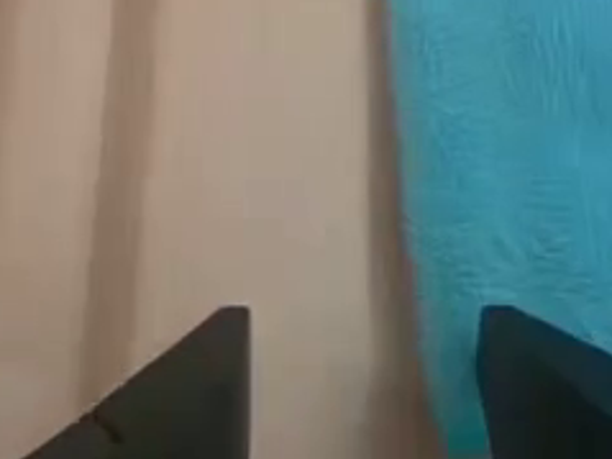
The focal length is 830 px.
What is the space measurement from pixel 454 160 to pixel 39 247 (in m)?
0.067

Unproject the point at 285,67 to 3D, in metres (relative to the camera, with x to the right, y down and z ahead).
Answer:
(-0.004, -0.027, 0.139)

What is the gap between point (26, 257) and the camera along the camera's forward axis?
0.127 meters

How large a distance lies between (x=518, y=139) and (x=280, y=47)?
42 millimetres

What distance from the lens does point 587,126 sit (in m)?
0.139

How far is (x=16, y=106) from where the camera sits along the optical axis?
13.4 centimetres

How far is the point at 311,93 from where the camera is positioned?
0.138m

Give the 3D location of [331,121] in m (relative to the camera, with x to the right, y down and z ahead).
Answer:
(0.004, -0.018, 0.137)

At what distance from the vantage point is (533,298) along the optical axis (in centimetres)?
13.0

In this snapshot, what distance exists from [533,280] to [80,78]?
0.261 ft

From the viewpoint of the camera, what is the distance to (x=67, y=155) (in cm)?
13.2

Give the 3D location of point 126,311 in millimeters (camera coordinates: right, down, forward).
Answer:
(-27, 12, 126)

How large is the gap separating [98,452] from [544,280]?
8.4 centimetres

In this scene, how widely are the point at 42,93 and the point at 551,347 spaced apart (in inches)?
3.51

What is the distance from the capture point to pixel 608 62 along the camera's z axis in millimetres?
143

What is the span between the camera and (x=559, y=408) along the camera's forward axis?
0.273ft

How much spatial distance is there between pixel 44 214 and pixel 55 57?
0.027 metres

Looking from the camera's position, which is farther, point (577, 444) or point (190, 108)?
point (190, 108)

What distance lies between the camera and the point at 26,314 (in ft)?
0.410

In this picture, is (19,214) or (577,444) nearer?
(577,444)
